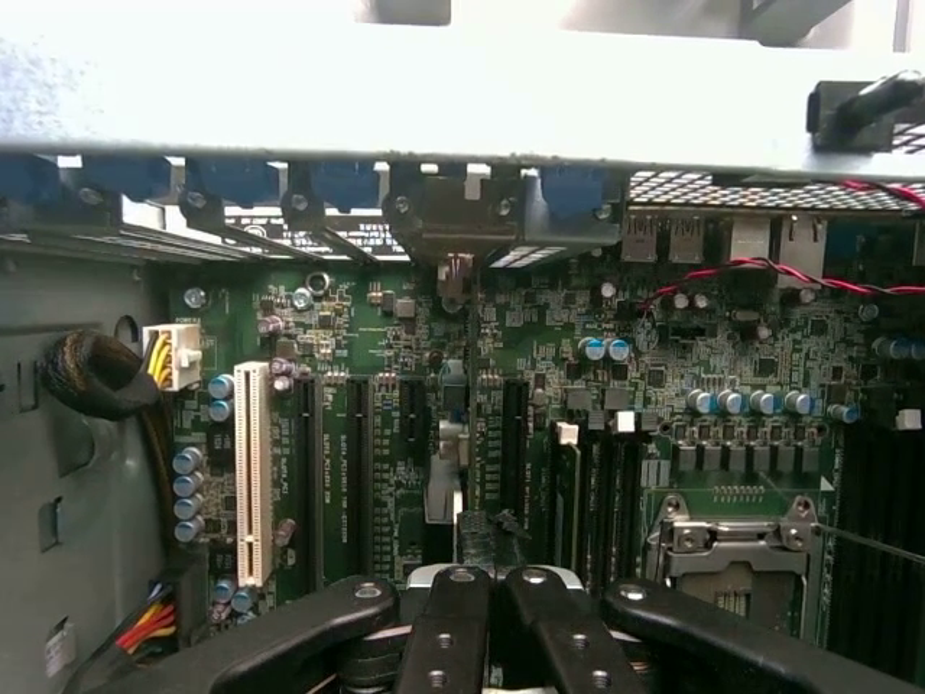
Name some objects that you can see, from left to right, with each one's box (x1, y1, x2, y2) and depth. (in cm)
black cable bundle: [40, 330, 160, 421]; 16.5 cm
white power connector: [143, 324, 202, 392]; 20.4 cm
green motherboard: [171, 249, 885, 642]; 22.7 cm
blue capacitor: [172, 447, 202, 474]; 22.0 cm
blue capacitor: [172, 471, 204, 497]; 22.0 cm
blue capacitor: [173, 493, 204, 520]; 22.0 cm
blue capacitor: [173, 516, 204, 542]; 22.1 cm
blue capacitor: [207, 374, 234, 400]; 21.8 cm
blue capacitor: [208, 400, 233, 422]; 21.8 cm
blue capacitor: [212, 578, 237, 603]; 22.5 cm
blue capacitor: [231, 587, 256, 613]; 22.5 cm
white expansion slot: [233, 361, 273, 587]; 21.4 cm
black memory slot: [293, 376, 324, 593]; 22.9 cm
black memory slot: [344, 376, 373, 575]; 22.7 cm
black memory slot: [399, 376, 431, 468]; 22.3 cm
black memory slot: [500, 379, 529, 519]; 22.4 cm
blue capacitor: [607, 338, 630, 363]; 22.1 cm
black memory slot: [611, 437, 643, 578]; 23.0 cm
blue capacitor: [873, 337, 911, 360]; 22.9 cm

